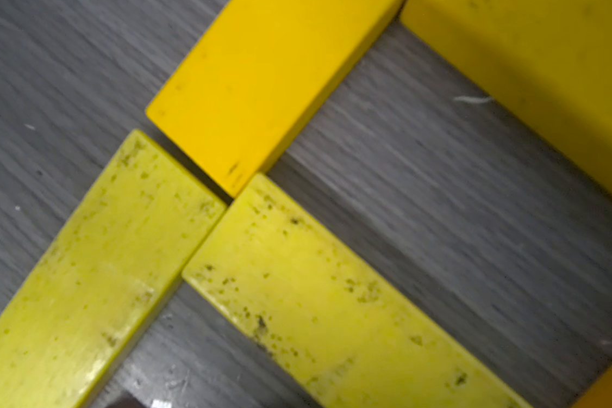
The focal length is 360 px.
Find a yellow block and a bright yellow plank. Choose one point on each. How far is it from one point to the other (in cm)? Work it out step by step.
Yellow block: pixel (101, 280), depth ≈ 8.8 cm
Bright yellow plank: pixel (391, 375), depth ≈ 7.9 cm
Gap in the image plane ≈ 6.9 cm
Depth gap = 8.8 - 7.9 = 0.9 cm
Straight-line distance = √(gap in the image plane² + depth gap²) = √(6.9² + 0.9²) = 7.0 cm
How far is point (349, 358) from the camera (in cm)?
8.0
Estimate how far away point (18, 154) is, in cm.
10.6
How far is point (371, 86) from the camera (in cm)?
9.4
